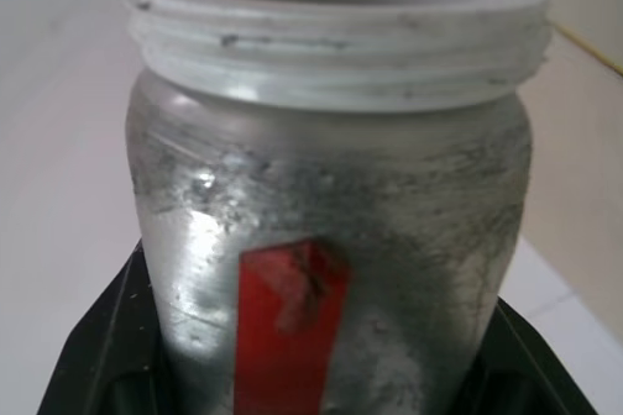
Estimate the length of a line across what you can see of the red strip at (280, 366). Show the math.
Actual size ≈ 1.0 cm
Edge pixels: (237, 364), (327, 369)
Size in pixels = √((327 − 237)² + (369 − 364)²) = 90 px
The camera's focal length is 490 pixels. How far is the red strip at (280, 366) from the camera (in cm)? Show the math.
Depth = focal length × actual size / size in pixels = 490 × 1.0 / 90 = 5.4 cm
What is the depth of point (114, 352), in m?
0.061
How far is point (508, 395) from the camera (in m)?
0.061
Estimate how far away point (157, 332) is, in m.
0.063
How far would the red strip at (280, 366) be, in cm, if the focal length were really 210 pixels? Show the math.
Depth = focal length × actual size / size in pixels = 210 × 1.0 / 90 = 2.3 cm
